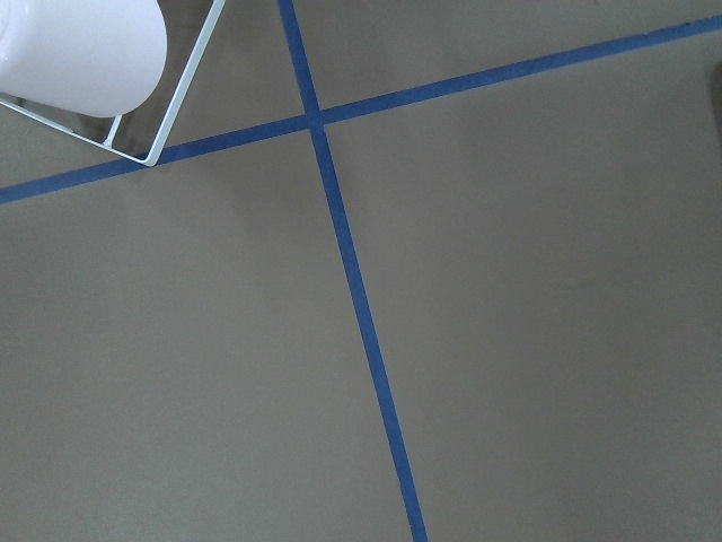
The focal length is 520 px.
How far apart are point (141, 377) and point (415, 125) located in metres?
0.250

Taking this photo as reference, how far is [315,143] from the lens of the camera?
35.1cm

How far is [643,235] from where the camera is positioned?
36.4 centimetres

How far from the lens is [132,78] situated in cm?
24.6

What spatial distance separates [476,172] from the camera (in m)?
0.357

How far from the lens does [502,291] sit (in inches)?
14.21

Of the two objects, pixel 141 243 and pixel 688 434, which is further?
pixel 688 434

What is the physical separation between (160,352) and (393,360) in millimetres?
157

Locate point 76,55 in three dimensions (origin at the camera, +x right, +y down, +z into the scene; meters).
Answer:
(-0.115, -0.088, 0.210)

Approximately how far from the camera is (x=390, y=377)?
0.360 metres

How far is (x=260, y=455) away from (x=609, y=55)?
1.189ft

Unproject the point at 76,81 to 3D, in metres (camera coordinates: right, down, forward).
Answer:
(-0.121, -0.081, 0.222)

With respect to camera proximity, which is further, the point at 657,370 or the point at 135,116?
the point at 657,370

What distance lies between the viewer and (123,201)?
0.347 metres

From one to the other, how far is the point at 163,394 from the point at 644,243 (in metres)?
0.346

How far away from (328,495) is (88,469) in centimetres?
16.3

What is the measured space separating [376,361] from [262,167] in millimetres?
152

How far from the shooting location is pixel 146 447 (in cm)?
35.5

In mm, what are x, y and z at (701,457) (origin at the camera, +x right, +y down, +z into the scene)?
(243, 131, 373)

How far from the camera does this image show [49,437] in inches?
13.83
